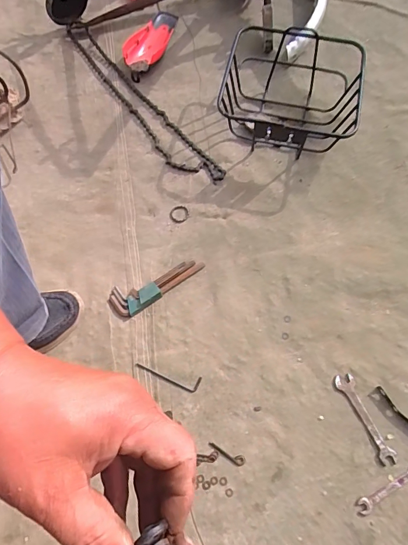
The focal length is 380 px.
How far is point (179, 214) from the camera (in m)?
0.760
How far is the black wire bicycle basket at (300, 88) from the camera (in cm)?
76.5
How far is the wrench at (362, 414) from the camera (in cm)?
63.2
